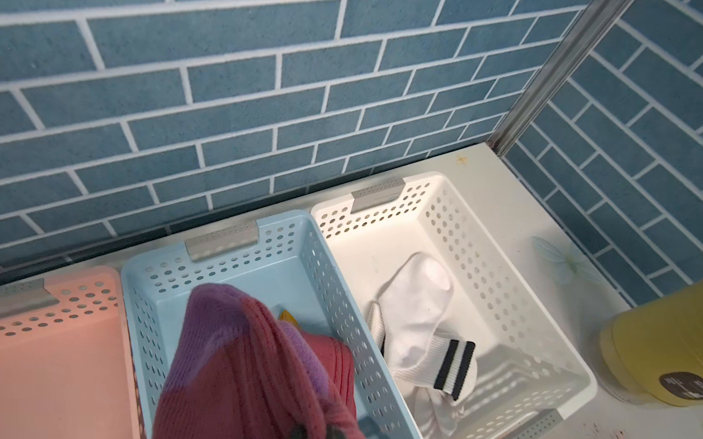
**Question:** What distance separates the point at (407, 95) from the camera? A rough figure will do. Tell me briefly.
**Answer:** 0.46 m from the camera.

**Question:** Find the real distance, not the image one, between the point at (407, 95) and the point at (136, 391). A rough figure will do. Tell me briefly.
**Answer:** Roughly 0.45 m in a straight line.

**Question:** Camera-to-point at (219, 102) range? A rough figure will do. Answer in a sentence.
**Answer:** The depth is 0.31 m.

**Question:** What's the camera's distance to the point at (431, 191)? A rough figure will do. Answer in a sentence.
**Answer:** The camera is 0.48 m from the point at (431, 191).

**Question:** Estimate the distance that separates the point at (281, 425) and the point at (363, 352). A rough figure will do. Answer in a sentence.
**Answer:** It comes to 0.25 m.

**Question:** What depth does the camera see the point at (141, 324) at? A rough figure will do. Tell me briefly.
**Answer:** 0.28 m from the camera.

